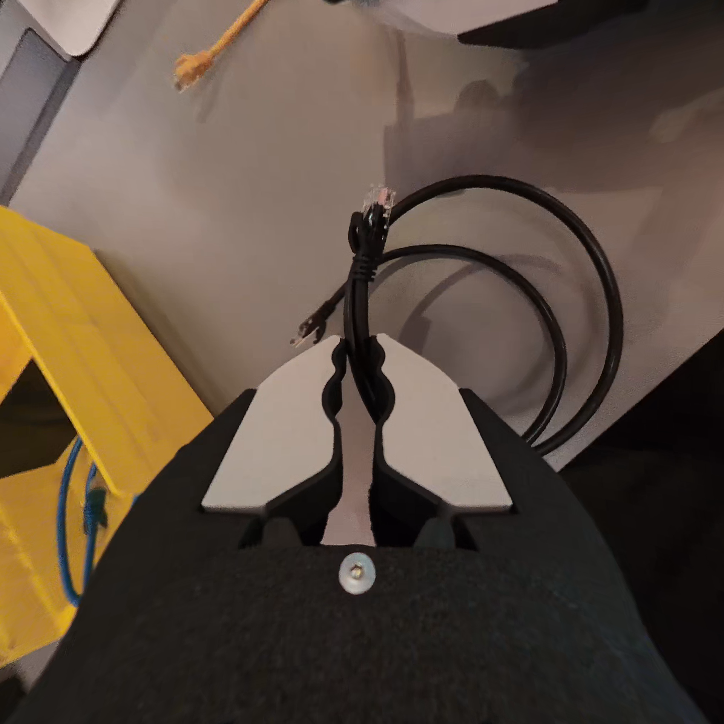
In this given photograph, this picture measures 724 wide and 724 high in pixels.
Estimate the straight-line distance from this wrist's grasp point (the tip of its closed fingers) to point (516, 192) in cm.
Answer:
12.1

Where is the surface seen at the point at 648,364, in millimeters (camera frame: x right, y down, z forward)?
(167, 1, 177)

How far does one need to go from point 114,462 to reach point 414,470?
0.173 meters

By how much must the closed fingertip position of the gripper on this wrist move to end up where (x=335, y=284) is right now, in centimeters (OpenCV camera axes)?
(-1.9, -5.0, 9.1)

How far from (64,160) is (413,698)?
0.503 meters

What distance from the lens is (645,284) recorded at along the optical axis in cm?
17.8

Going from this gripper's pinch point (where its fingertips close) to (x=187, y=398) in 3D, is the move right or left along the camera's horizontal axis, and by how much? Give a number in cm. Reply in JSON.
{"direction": "left", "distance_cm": 14.3}

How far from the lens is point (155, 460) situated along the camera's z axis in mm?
184

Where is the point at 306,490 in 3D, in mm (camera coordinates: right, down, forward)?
(-12, 28, 66)

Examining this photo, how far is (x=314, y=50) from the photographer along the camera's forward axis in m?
0.242

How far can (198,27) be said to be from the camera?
0.276 metres

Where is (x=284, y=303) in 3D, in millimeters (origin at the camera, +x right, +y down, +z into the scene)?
(-63, -48, 247)

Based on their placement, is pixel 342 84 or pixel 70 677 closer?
pixel 70 677

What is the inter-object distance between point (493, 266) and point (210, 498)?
19.9 cm

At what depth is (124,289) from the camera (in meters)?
0.297

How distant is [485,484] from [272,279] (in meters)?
0.230

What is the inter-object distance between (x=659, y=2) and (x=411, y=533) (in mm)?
358

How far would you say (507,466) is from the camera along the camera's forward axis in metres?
0.071

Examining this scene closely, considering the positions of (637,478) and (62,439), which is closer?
(637,478)

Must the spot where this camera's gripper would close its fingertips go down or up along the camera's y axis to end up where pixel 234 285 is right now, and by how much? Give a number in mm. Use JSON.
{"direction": "up", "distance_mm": 56}

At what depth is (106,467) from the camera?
157 mm

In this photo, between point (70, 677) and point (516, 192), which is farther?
point (516, 192)

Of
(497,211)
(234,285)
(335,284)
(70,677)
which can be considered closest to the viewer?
(70,677)

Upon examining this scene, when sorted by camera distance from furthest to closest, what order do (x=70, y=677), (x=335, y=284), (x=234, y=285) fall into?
(x=234, y=285) → (x=335, y=284) → (x=70, y=677)

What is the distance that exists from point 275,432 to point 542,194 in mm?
185

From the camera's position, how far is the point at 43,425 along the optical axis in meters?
0.267

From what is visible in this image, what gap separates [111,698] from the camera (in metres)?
0.038
